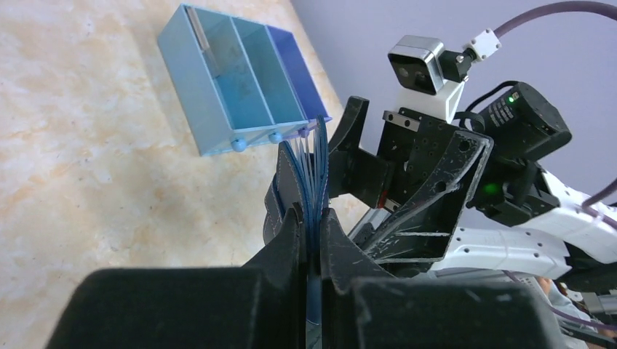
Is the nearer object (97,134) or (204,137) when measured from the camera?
(97,134)

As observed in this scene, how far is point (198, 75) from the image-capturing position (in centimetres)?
36.9

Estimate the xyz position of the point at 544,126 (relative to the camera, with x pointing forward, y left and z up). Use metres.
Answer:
(0.259, -0.192, 0.040)

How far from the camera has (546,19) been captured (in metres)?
0.571

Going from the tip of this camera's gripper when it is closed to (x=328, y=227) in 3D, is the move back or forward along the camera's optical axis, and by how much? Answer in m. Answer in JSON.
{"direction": "back", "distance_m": 0.036}

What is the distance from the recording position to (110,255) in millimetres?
286

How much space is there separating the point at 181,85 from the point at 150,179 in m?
0.130

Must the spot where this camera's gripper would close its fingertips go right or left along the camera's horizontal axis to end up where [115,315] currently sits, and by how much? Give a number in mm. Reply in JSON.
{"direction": "left", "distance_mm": 20}

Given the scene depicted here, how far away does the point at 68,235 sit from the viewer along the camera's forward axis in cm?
26.6

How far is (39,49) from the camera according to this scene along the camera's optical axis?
297mm

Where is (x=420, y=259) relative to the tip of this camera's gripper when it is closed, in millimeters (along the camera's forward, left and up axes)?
(93, -83, -47)

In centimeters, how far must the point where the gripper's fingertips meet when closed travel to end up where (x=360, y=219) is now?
50.5

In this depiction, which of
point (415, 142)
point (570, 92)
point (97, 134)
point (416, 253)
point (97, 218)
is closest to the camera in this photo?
point (416, 253)

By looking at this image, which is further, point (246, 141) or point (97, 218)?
point (246, 141)

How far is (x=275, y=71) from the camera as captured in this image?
1.575ft

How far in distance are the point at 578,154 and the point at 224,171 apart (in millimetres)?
673

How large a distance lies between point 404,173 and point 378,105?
20.39 inches

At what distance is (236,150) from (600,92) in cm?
65.8

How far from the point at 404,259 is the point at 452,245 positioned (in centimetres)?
27.3

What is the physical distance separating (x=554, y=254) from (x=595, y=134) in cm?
30.0

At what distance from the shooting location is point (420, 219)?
233 mm

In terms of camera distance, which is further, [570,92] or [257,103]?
[570,92]

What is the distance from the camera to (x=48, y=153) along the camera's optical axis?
275 millimetres

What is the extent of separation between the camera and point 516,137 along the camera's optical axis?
274 millimetres

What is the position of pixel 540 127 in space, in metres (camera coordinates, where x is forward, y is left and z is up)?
(0.260, -0.190, 0.039)

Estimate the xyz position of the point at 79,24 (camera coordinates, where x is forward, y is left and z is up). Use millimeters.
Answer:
(334, 252, 162)

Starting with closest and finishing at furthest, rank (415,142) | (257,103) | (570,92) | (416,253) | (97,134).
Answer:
(416,253)
(415,142)
(97,134)
(257,103)
(570,92)
